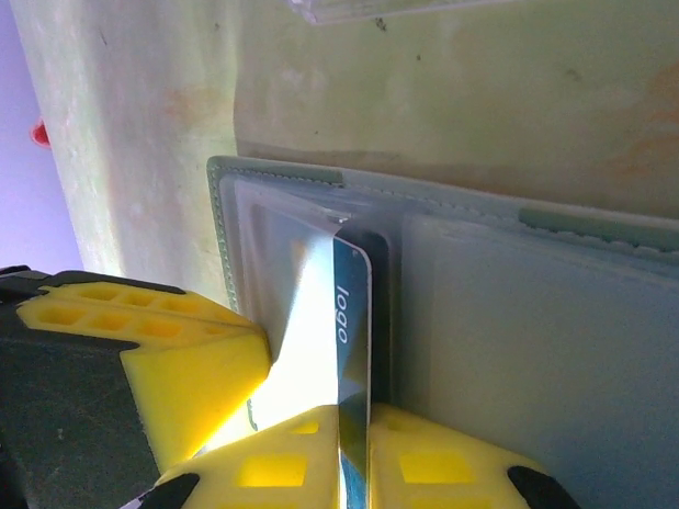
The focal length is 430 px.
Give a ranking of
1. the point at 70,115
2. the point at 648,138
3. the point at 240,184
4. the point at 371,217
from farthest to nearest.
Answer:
1. the point at 70,115
2. the point at 240,184
3. the point at 371,217
4. the point at 648,138

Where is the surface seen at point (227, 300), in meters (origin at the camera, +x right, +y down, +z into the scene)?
(-0.044, 0.018, 0.170)

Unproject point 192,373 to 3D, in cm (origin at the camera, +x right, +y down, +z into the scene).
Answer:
(-3.7, 3.0, 10.7)

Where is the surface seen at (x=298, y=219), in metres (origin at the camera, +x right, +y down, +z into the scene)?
(-0.010, -0.008, 0.105)

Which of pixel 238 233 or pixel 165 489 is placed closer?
pixel 165 489

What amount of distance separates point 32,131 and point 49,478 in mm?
524

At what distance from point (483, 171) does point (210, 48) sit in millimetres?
99

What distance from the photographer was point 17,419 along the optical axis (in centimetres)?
9.6

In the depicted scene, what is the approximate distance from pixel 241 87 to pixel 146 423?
3.60 inches

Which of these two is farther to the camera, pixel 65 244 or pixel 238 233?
pixel 65 244

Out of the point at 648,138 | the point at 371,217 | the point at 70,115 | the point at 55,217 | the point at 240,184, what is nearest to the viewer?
the point at 648,138

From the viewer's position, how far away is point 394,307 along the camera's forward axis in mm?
88

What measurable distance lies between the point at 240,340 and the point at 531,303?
0.264 feet

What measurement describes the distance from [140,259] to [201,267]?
0.10 m

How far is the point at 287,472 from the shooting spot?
0.07 m

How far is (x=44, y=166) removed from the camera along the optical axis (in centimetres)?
50.9

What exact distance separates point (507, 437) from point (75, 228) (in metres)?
0.51

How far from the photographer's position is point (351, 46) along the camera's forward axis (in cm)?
8.4

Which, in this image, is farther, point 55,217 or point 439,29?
point 55,217

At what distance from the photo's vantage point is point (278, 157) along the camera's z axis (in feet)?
0.38

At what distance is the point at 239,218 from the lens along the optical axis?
0.433 feet

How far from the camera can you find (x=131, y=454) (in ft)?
0.34

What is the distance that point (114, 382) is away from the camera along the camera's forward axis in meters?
0.10
